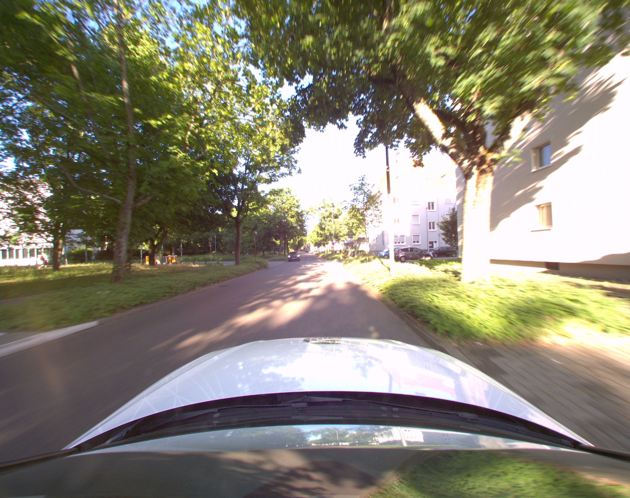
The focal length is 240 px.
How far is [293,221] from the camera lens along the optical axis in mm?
40776

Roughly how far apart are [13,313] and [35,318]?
729 millimetres

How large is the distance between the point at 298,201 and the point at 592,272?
3775 centimetres

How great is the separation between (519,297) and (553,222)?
9.61 metres

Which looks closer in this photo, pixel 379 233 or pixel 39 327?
pixel 39 327

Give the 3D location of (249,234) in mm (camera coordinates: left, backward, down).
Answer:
(14836, -49643, -2720)

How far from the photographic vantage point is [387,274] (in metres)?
8.75

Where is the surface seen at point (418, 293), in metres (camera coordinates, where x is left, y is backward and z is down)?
(-2.15, -5.12, 0.98)

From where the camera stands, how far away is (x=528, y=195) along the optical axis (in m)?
11.4

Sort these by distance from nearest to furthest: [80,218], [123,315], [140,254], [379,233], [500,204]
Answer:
[123,315], [500,204], [80,218], [379,233], [140,254]

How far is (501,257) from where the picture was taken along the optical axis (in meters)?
13.1

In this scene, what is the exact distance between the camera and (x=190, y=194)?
10.0 m

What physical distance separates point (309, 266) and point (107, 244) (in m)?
42.0

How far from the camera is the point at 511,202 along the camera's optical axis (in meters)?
12.4

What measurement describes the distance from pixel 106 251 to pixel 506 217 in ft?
182

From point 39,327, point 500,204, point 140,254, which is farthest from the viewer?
point 140,254

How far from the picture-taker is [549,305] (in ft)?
11.7

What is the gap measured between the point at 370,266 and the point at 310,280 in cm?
325

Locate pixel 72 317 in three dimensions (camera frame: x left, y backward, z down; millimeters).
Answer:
(5652, -5384, 1565)

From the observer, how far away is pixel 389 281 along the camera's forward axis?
735 centimetres

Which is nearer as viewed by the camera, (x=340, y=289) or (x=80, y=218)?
(x=340, y=289)

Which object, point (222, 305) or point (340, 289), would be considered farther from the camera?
point (340, 289)

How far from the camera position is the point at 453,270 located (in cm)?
646
